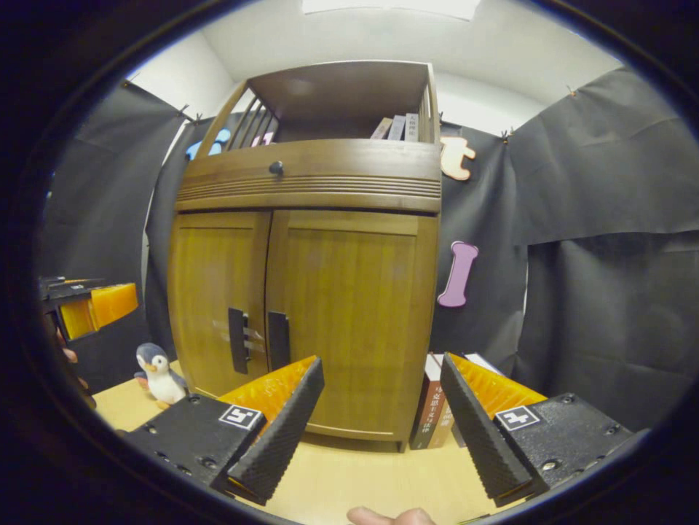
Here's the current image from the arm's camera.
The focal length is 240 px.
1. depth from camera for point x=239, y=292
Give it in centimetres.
~39.7 cm
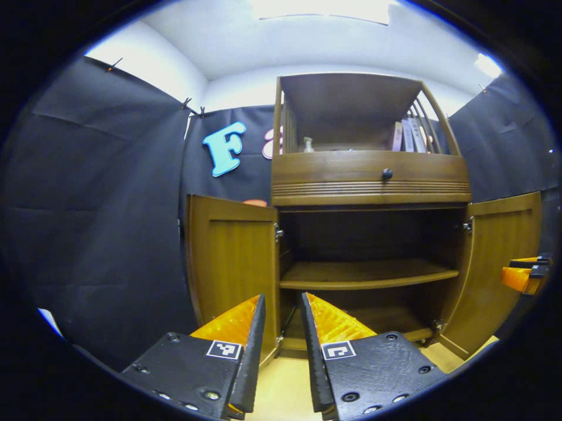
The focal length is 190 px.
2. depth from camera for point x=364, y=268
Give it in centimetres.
~51.7 cm
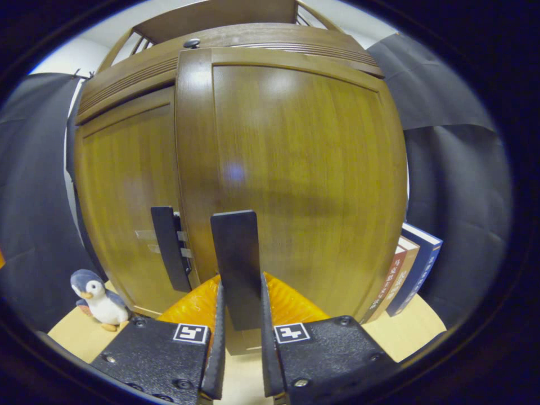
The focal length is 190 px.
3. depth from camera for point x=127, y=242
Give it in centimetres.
~22.7 cm
